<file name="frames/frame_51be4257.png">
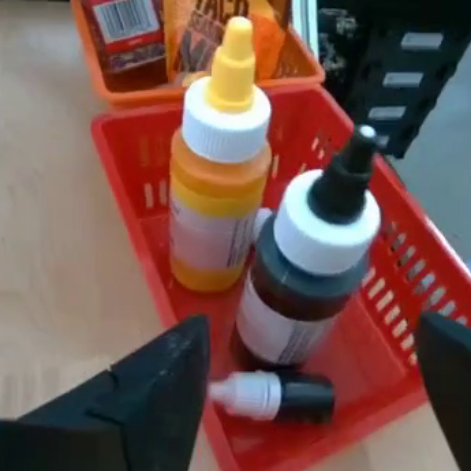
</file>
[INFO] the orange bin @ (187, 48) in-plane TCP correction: Left by 2.1 inches, then up by 3.0 inches.
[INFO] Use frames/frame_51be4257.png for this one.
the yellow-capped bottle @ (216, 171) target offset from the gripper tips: Left by 1.1 inches, then up by 1.2 inches, then forward by 1.8 inches.
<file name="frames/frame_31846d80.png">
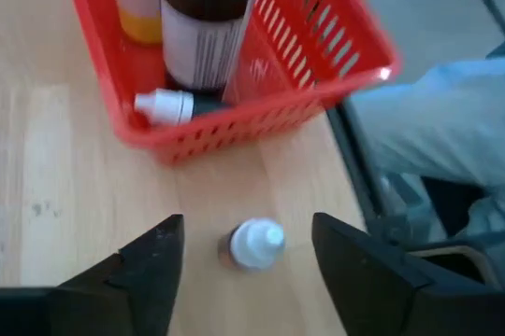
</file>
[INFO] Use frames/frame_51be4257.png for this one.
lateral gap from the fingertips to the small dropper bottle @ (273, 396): Left by 0.4 inches.
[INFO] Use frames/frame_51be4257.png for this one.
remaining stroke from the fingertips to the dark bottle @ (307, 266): 0.7 inches.
